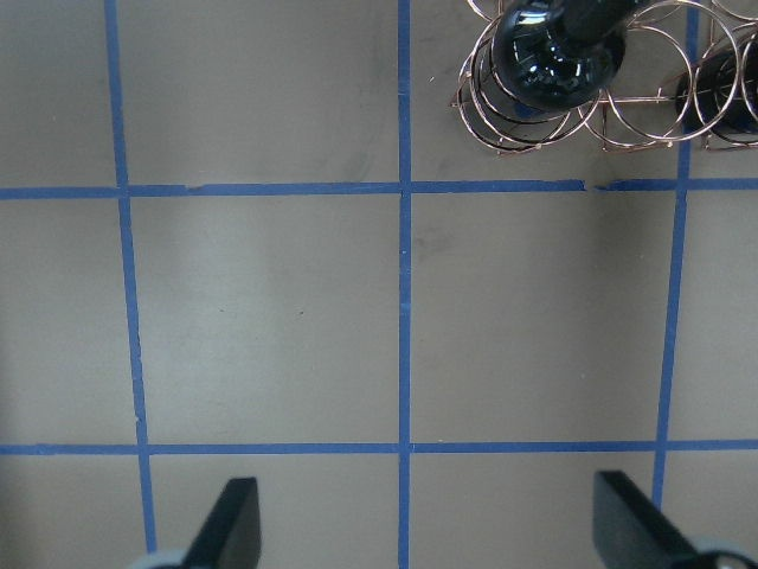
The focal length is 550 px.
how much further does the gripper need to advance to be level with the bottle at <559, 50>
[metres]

approximately 0.134m

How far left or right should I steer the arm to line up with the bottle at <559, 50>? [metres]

right: 0.078m

